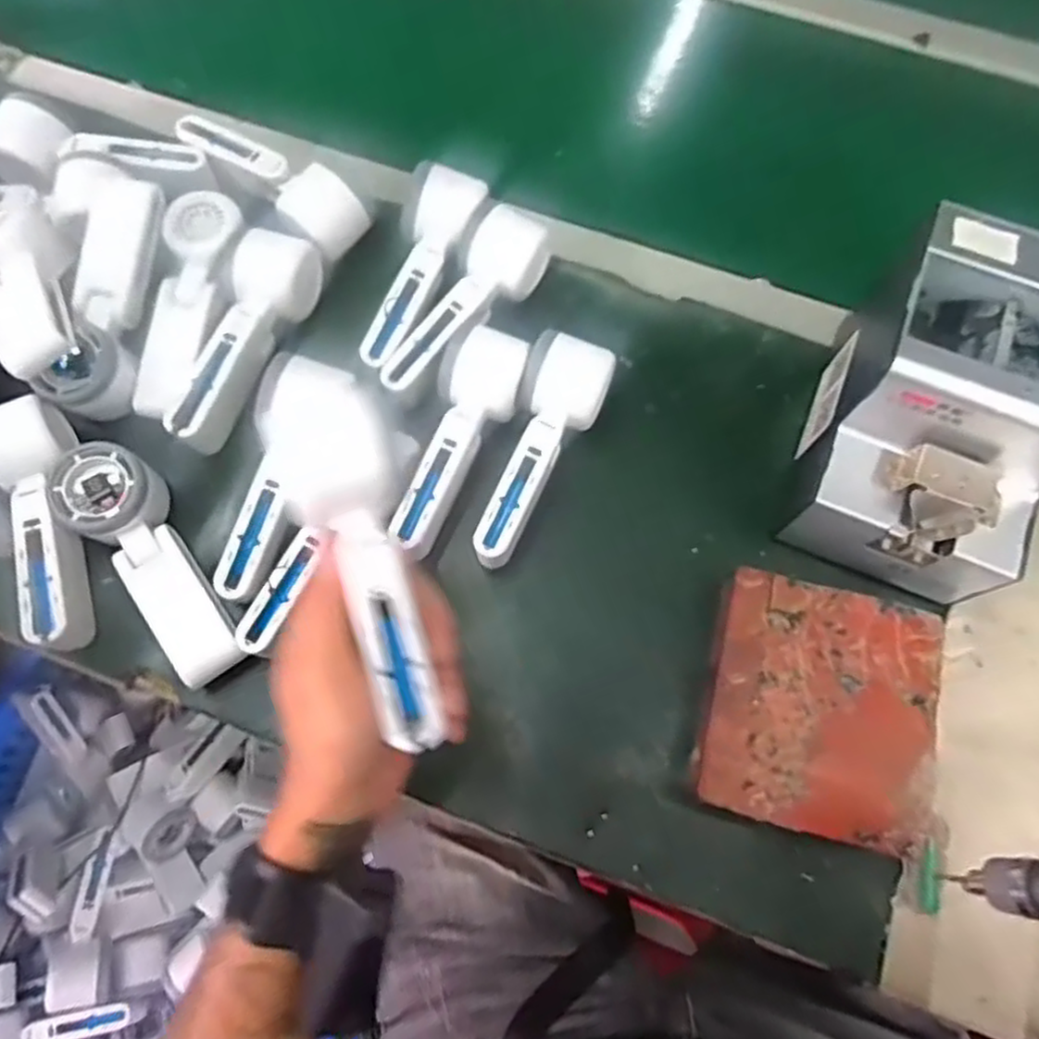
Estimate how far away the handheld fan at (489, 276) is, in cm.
52.6
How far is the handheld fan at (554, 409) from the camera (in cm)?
50.3
